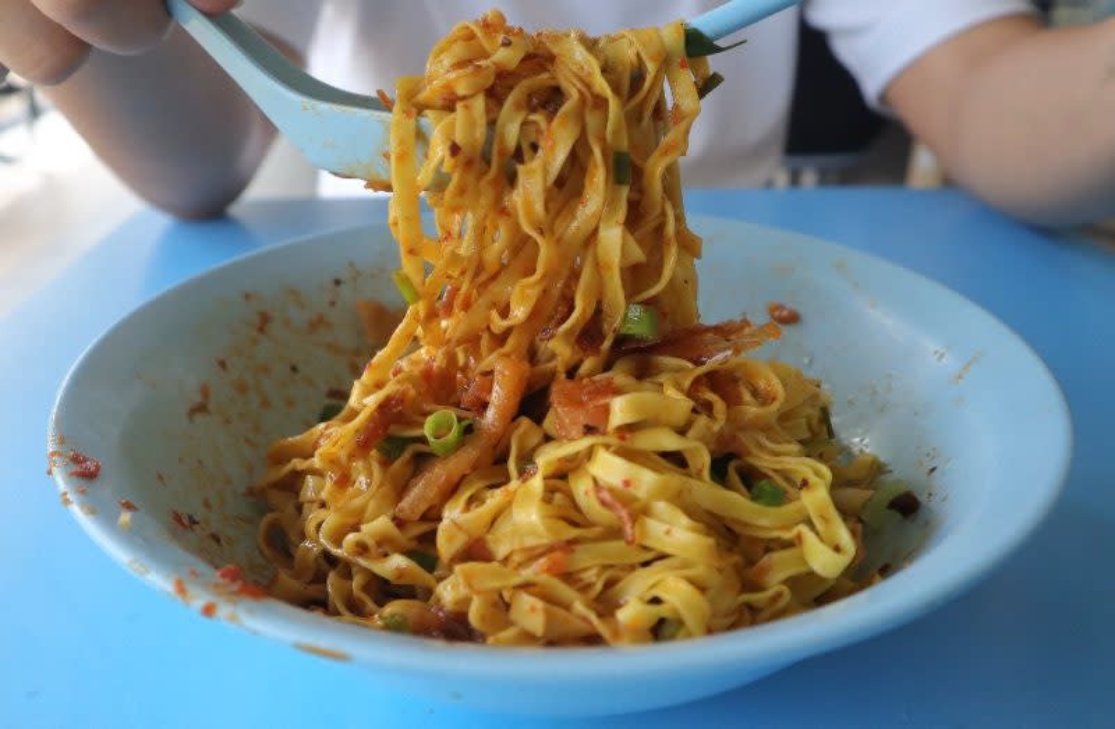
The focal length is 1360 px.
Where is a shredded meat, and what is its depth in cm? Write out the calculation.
Position in the image: (708, 340)
Opposite edges: (620, 349), (781, 332)
Size in the image = √((781 - 620)² + (349 - 332)²) = 162 px
Real size ≈ 3.4 cm
Distance from the camera = focal length × real size / size in the image = 1360 × 3.4 / 162 = 28.5 cm
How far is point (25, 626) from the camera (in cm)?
26.9
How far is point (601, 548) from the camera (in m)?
0.255
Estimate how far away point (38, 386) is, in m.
0.350
